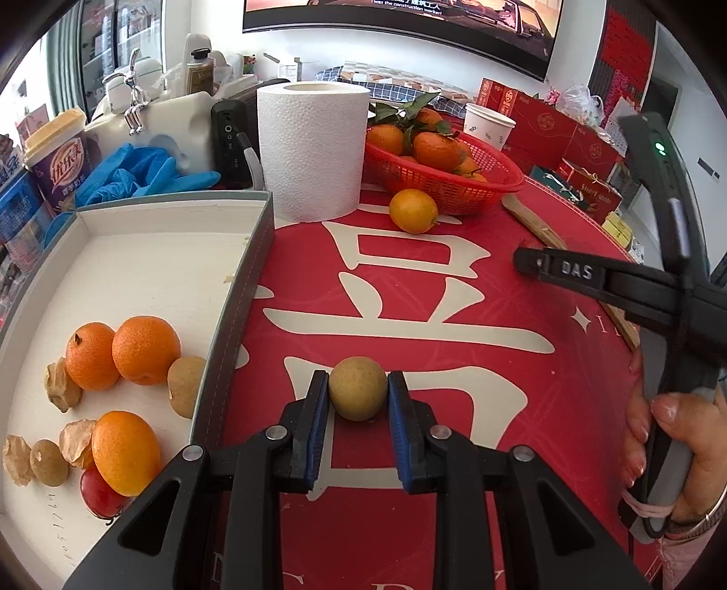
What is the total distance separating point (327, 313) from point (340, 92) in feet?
0.45

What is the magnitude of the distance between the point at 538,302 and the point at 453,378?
0.346 ft

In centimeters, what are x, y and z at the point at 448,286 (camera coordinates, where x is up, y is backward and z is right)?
(1.6, -17.7, 6.1)

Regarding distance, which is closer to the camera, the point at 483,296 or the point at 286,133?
the point at 286,133

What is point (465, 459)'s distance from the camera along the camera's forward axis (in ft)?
0.21

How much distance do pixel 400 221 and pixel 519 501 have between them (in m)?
0.18

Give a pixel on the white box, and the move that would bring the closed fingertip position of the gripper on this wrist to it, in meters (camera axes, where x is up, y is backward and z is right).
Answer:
[136, 254], offset (0.078, -0.033, -0.170)

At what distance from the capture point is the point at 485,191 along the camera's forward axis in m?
0.19

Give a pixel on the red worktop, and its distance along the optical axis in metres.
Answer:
(454, 363), 0.143 metres

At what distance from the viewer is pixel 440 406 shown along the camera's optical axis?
0.420 feet

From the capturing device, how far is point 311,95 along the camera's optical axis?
12.5cm

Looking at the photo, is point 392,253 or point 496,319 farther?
point 392,253

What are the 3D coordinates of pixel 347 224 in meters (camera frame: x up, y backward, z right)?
(0.065, -0.205, -0.007)

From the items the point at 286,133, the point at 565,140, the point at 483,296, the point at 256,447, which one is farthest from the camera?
the point at 565,140

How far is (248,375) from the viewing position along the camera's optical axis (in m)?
0.13

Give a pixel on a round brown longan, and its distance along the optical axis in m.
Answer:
(356, 393), 0.103 m

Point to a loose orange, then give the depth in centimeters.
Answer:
[412, 209], 18.4 centimeters

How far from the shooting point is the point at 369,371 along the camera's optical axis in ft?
0.35

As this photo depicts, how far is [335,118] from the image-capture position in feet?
0.47

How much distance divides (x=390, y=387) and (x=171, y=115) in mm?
260

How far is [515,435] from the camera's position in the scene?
120 mm
